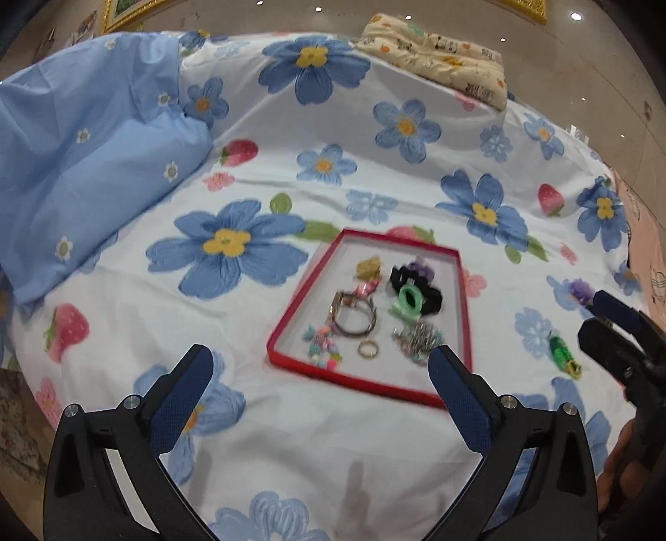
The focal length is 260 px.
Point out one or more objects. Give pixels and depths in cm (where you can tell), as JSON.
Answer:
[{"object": "bed sheet", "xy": [125, 316], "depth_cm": 26.2}, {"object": "green clip", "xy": [410, 299], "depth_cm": 32.2}, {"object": "red tray", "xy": [287, 321], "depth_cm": 29.3}, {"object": "bracelet", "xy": [354, 316]}, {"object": "ring", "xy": [369, 348]}, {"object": "black scrunchie", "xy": [433, 298], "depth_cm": 32.5}]

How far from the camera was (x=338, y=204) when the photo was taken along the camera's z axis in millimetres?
527

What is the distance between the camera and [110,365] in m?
0.208

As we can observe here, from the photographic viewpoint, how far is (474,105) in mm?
476

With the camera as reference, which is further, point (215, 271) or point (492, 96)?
point (492, 96)

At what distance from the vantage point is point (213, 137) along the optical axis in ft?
2.047

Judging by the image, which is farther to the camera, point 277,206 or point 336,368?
point 277,206

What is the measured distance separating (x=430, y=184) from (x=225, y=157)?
1.821ft

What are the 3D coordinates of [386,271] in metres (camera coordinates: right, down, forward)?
(0.103, -0.003, 0.396)

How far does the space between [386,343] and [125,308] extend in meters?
0.340

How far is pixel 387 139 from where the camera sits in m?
0.551

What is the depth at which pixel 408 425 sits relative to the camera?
7.01 inches

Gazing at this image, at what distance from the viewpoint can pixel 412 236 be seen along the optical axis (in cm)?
46.8

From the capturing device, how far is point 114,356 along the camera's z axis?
0.218 metres

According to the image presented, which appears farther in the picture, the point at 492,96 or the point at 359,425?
the point at 492,96

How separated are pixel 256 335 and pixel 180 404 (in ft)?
0.694

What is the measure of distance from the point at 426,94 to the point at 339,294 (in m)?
0.559

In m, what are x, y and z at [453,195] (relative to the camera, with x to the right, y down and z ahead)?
(0.339, -0.201, 0.575)
